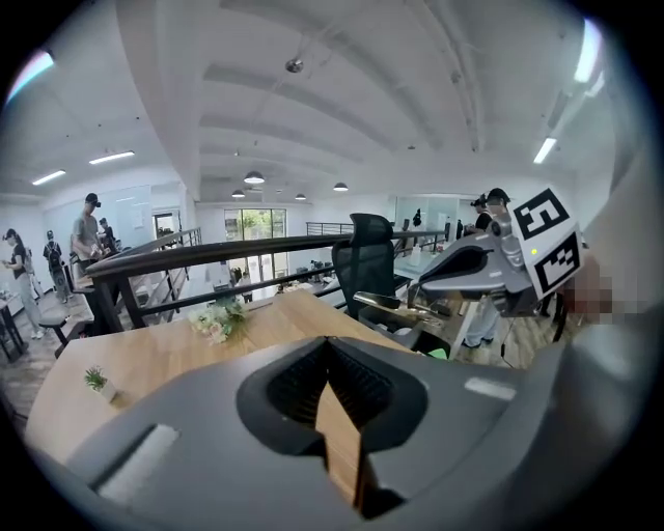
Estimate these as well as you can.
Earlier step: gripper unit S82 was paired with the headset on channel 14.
Prompt: Taking depth into account, what's the distance between the ceiling lights located at (254,177) and the point at (309,144)?
Response: Approximately 218 centimetres

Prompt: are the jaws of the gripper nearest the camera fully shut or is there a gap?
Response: There's a gap between them, with the wood surface visible through it.

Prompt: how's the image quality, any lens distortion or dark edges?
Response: It's a wide fisheye view with curved distortion and black corners, and the room is brightly lit.

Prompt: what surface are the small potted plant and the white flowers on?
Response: They're on a light wood tabletop.

Prompt: How far does the point at (285,158) sit from the point at (348,316)?
Response: Approximately 597 centimetres

Prompt: Based on this photo, what's the distance between the point at (374,259) and the point at (398,173)?
Response: Approximately 550 centimetres

Prompt: Is the camera more than 180 centimetres away from the point at (374,259)?
Response: No

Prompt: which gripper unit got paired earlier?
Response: Unit S82

